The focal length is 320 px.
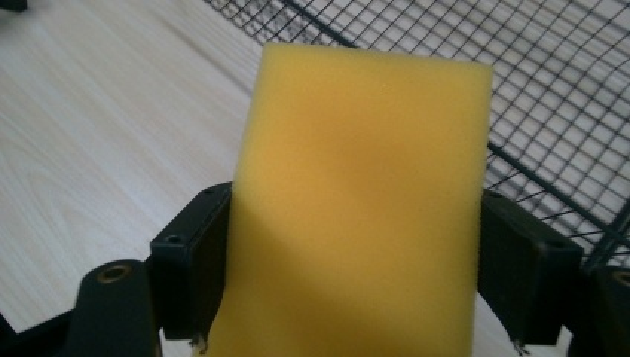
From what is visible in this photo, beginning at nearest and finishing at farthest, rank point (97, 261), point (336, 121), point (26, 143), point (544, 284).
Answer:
1. point (544, 284)
2. point (336, 121)
3. point (97, 261)
4. point (26, 143)

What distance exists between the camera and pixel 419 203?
83mm

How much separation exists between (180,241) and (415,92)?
69mm

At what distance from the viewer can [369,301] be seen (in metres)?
0.080

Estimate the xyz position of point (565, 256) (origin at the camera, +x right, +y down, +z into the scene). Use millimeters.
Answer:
(49, 15, 62)

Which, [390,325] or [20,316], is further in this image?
[20,316]

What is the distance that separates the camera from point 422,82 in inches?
3.48

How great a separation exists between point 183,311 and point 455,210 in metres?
0.069

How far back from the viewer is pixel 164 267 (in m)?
0.065

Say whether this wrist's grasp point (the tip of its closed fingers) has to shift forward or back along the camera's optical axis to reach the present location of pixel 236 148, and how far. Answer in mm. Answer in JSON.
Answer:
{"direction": "forward", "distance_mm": 117}

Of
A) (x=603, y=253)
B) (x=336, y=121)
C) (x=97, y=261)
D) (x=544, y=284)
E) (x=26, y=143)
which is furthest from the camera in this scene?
(x=26, y=143)

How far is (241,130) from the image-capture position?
0.763 ft

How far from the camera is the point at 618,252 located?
193 mm

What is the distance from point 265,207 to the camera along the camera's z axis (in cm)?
8.6

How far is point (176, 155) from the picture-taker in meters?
0.231

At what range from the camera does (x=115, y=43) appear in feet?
0.855

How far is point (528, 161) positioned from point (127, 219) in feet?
0.897

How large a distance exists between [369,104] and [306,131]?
0.018m

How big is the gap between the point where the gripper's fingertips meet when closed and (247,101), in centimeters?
15.2

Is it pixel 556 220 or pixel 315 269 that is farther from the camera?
pixel 556 220

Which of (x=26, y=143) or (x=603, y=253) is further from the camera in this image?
(x=26, y=143)

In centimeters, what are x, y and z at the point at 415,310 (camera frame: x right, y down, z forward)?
(2.5, 3.3, 8.0)

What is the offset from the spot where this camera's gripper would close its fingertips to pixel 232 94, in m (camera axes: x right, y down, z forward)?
(-0.070, -0.069, 0.129)

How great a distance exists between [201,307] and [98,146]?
0.725ft

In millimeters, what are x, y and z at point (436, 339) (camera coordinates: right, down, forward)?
(30, 40, 79)

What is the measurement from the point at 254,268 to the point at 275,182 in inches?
0.92

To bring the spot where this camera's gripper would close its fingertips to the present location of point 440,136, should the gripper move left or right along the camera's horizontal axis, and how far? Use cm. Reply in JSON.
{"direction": "right", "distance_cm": 2.5}
